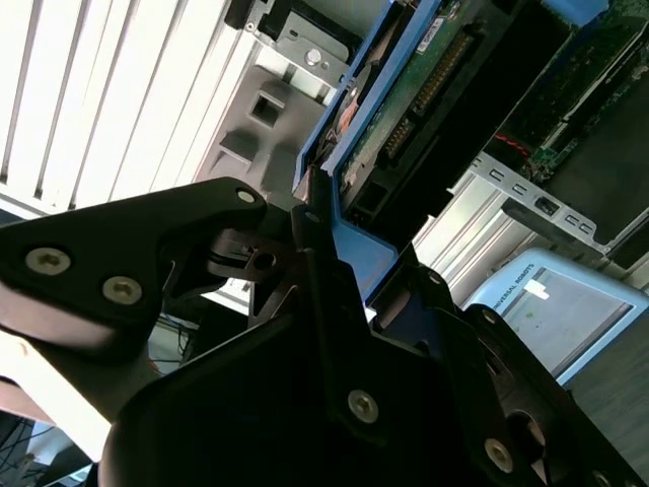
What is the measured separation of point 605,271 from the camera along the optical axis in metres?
0.539

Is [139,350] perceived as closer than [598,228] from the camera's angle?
Yes

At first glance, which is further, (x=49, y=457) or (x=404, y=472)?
(x=49, y=457)

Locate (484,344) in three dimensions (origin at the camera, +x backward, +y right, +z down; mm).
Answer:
(-112, 45, 29)

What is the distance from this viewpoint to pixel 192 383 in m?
0.063

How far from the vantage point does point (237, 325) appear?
135.2cm

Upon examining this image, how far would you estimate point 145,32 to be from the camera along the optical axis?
39.3 centimetres

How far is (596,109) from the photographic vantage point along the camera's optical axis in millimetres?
411

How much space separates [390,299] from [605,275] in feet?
1.794

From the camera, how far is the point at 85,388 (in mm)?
62

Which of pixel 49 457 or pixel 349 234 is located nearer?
pixel 349 234

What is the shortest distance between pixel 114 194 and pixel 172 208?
45.2 centimetres

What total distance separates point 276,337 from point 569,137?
0.462m

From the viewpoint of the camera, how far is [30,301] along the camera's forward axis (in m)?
0.061

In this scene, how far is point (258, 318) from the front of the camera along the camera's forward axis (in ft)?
0.345

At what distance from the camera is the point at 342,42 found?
0.247 metres

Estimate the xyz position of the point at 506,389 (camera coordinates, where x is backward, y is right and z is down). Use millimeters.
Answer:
(-103, 47, 38)

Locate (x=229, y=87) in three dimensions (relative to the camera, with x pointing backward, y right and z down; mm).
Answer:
(-420, -98, -161)

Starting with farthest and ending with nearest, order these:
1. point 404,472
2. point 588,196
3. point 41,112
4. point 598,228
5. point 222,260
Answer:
point 41,112, point 588,196, point 598,228, point 222,260, point 404,472

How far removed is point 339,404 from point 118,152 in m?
0.476

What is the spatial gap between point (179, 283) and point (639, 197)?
370mm

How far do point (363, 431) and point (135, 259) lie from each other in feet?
0.167

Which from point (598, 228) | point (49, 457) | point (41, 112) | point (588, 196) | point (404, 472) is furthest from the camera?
point (49, 457)
